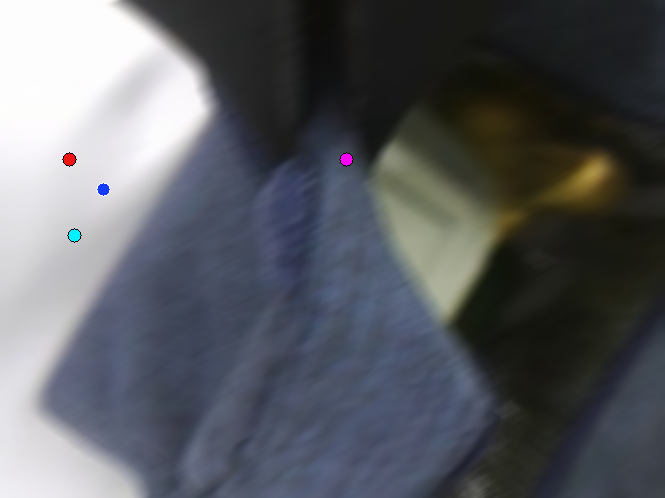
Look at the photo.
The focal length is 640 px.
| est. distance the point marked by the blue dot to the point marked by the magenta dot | 0.203 meters. |
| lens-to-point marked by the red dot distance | 0.272 meters. |
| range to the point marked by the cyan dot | 0.274 meters. |
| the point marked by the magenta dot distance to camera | 0.102 meters. |
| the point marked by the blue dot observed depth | 0.277 meters. |
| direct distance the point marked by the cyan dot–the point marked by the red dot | 0.032 meters. |
